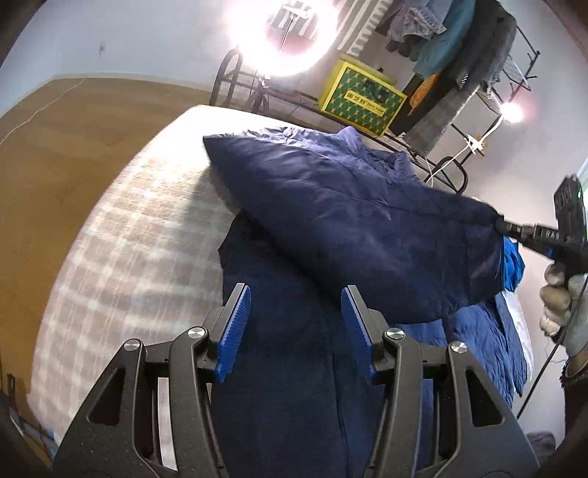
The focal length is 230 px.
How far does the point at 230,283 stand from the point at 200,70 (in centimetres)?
164.6

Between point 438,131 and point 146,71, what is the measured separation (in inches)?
76.54

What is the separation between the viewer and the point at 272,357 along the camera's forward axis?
0.171m

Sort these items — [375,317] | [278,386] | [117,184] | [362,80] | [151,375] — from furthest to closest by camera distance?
1. [362,80]
2. [117,184]
3. [278,386]
4. [375,317]
5. [151,375]

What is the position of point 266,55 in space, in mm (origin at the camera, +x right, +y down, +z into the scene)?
(-68, -456, 438)

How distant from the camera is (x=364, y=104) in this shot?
0.887m

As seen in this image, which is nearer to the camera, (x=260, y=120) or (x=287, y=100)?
(x=260, y=120)

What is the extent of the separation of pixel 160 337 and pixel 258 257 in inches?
5.09

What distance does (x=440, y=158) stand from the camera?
1.219 meters

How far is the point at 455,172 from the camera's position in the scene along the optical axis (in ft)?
4.041

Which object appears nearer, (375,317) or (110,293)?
(375,317)

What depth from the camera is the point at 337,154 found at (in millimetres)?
426

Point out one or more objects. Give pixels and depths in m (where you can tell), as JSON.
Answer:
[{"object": "yellow box", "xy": [362, 96], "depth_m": 0.858}, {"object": "navy puffer jacket", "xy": [287, 385], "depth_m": 0.156}, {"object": "ring light", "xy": [283, 33]}, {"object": "bright blue garment", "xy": [512, 265]}, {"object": "checked bed cover", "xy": [121, 257], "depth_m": 0.194}, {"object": "clothes rack", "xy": [459, 55]}]

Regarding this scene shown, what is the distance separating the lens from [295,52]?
46.7cm

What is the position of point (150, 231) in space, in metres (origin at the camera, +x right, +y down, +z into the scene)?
(-0.164, -0.005, 0.223)

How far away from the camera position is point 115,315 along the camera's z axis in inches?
6.26

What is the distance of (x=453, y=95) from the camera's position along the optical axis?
68.1cm

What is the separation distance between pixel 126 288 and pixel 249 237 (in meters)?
0.147
